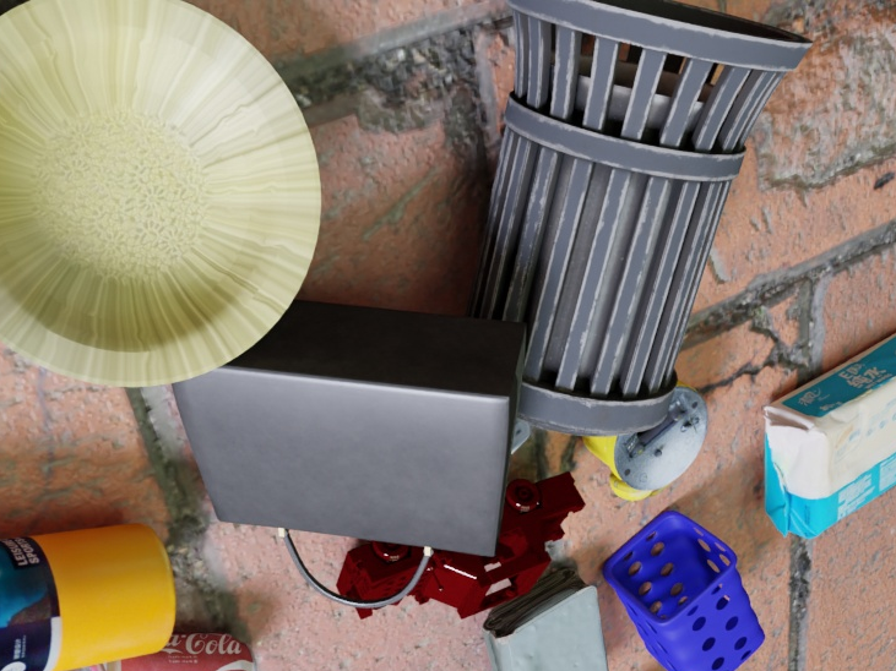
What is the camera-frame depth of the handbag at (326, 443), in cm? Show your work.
Edge pixels: (172, 388), (514, 426)
Actual size parallel to the image plane ≈ 19.7 cm
Size in the image = √((514 - 172)² + (426 - 388)²) = 344 px
Focal length ≈ 1120 px
Distance = focal length × actual size / size in the image = 1120 × 19.7 / 344 = 64.1 cm
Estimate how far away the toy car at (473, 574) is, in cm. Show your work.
Edge pixels: (339, 593), (579, 493)
Actual size parallel to the image plane ≈ 17.5 cm
Size in the image = √((579 - 339)² + (593 - 493)²) = 260 px
Distance = focal length × actual size / size in the image = 1120 × 17.5 / 260 = 75.4 cm
